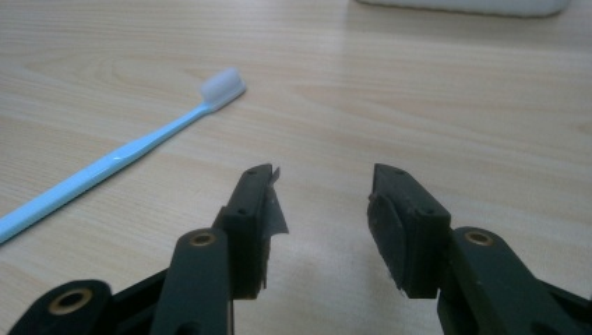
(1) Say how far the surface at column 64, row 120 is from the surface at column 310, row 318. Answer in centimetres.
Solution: 21.0 centimetres
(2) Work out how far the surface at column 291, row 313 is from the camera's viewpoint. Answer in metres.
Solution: 0.119 metres
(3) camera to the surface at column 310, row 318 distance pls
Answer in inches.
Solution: 4.6 inches
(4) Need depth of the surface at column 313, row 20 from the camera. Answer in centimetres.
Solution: 22.8 centimetres
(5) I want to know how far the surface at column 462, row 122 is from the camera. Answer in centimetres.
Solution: 15.6 centimetres
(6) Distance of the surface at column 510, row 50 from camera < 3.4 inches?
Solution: No
